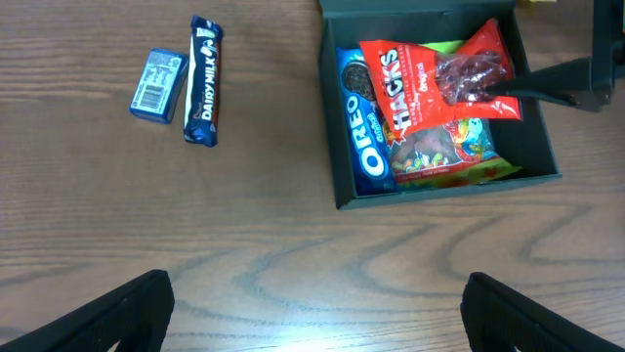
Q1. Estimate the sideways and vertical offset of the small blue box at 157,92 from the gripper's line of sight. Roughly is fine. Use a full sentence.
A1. The in-plane displacement between the gripper axis and the small blue box at 157,92 amounts to 7 in to the left and 0 in up.

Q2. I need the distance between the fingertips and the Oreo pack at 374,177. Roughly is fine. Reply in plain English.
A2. Straight-line range from the fingertips to the Oreo pack at 374,177: 9 in.

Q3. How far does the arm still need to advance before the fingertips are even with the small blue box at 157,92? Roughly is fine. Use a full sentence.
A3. The remaining forward travel before the fingers are even with the small blue box at 157,92 is 11 in.

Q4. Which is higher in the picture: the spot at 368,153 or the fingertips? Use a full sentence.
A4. In the picture, the spot at 368,153 appears higher than the fingertips.

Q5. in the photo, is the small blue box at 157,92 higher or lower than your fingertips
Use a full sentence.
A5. The small blue box at 157,92 is higher in the photo.

